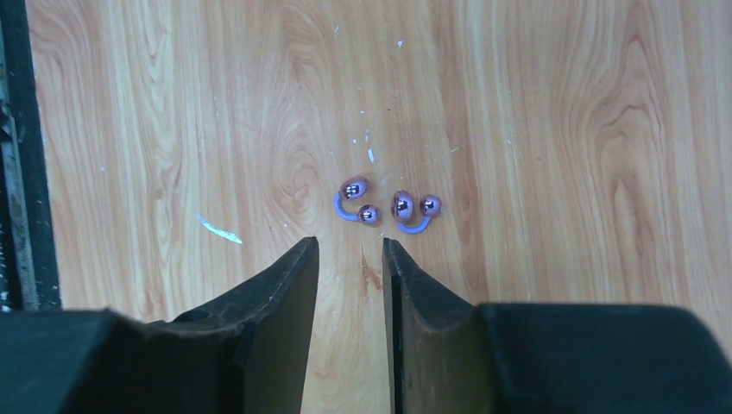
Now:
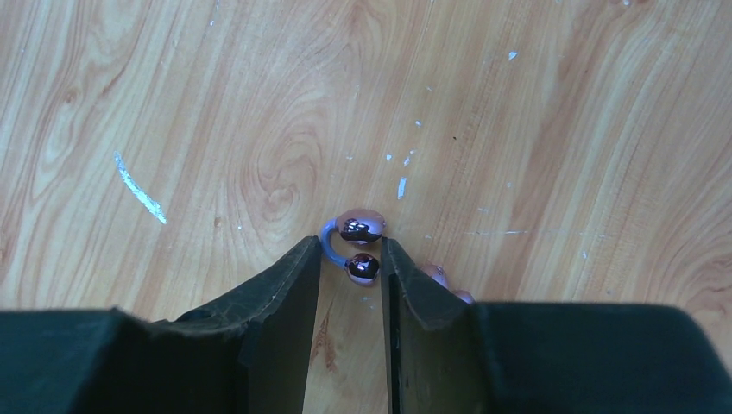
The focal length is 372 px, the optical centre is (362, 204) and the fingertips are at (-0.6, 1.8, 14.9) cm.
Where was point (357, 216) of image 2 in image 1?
[349, 182]
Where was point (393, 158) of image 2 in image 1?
[357, 140]
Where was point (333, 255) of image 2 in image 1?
[347, 215]
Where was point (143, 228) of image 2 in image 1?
[230, 252]
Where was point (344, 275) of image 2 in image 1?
[360, 223]
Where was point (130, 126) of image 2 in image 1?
[198, 194]
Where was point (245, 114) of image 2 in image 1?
[259, 156]
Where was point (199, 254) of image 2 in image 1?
[269, 251]
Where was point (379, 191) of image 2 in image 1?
[358, 163]
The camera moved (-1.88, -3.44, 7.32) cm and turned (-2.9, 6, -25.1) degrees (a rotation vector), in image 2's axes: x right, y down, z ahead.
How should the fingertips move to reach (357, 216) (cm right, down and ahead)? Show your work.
Same point in image 1: (349, 182)
Lens distortion: small
With the camera's turn undone = (349, 182) rotated by (2.9, -6, 25.1) degrees = (326, 151)
Disparity in y = 151 - 216 = -65 px
Pixels from centre = 151 - 204 = -53 px
Depth = (focal length * move down - pixels from centre * move ahead) / disparity = (372 * (-3.44) - (-53) * 7.32) / (-65) = (-1279.68 - (-387.96)) / (-65) = -891.72 / (-65) = 13.7 cm
Right of the camera = (x - centre x) * depth / focal length = (357 - 362) * 13.7 / 372 = -0.2 cm
Down from the camera = (y - centre y) * depth / focal length = (216 - 204) * 13.7 / 372 = 0.4 cm
Offset = (right, down, depth) - fingertips = (-0.2, 0.4, 13.7) - (-0.6, 1.8, 14.9) = (0.4, -1.4, -1.2) cm
Between the fingers? no
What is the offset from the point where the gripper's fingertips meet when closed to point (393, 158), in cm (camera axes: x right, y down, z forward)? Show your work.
Same point in image 1: (357, 140)
Lens distortion: small
With the camera's turn undone = (357, 140) rotated by (2.9, -6, 25.1) degrees = (351, 116)
Disparity in x = 351 - 393 = -42 px
Pixels from centre = 351 - 362 = -11 px
Depth = (focal length * move right - pixels from centre * move ahead) / disparity = (372 * (-1.88) - (-11) * 7.32) / (-42) = (-699.36 - (-80.52)) / (-42) = -618.84 / (-42) = 14.7 cm
Right of the camera = (x - centre x) * depth / focal length = (393 - 362) * 14.7 / 372 = 1.2 cm
Down from the camera = (y - centre y) * depth / focal length = (158 - 204) * 14.7 / 372 = -1.8 cm
Offset = (right, down, depth) - fingertips = (1.2, -1.8, 14.7) - (-0.6, 1.8, 14.9) = (1.8, -3.6, -0.2) cm
Between the fingers? no
